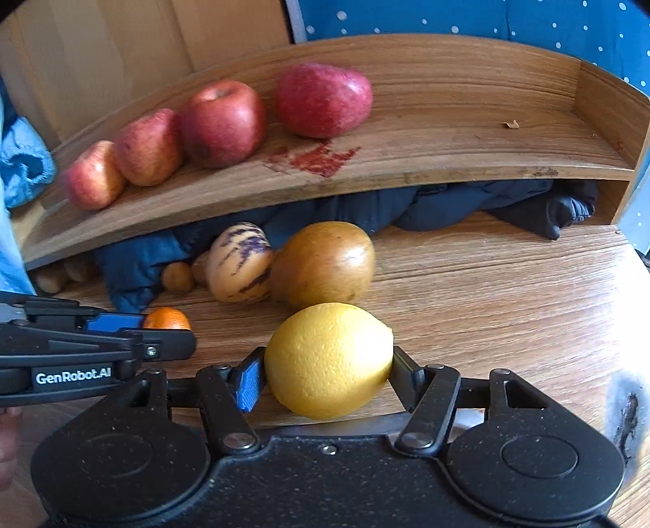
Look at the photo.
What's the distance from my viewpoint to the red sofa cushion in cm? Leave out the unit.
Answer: red sofa cushion not found
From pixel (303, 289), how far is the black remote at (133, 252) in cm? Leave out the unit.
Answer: black remote not found
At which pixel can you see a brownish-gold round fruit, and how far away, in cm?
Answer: (325, 266), 16.7 centimeters
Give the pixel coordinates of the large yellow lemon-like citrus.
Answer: (329, 359)
